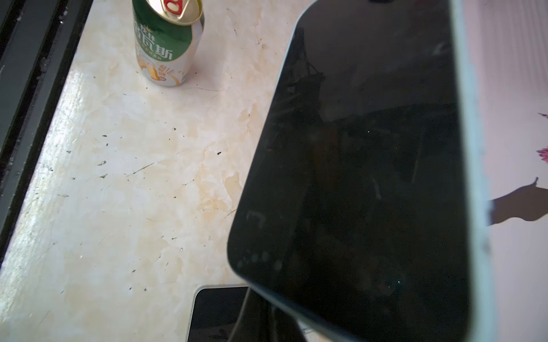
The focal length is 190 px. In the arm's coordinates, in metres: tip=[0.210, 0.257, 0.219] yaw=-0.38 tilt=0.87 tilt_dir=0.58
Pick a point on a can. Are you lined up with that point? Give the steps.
Can: at (168, 22)
Where the gripper would land if lowered straight down: (182, 231)
Error right in the image: about -0.053 m
Error up in the image: about 0.186 m
Image right, in the arm's axes = (cos(yaw), sin(yaw)) = (cos(-0.38), sin(-0.38)) = (0.929, -0.371)
Image up, in the arm's axes = (-sin(yaw), cos(yaw)) = (0.371, 0.929)
Move = error right * image right + error up * image up = -0.053 * (0.929, -0.371) + 0.186 * (0.371, 0.929) = (0.020, 0.192) m
Goal = tip + move = (0.210, 0.257) + (0.020, 0.192) = (0.230, 0.449) m
Distance to move = sqrt(0.020^2 + 0.192^2) = 0.193 m
Lined up (within 0.02 m)? 0.193 >= 0.02, so no
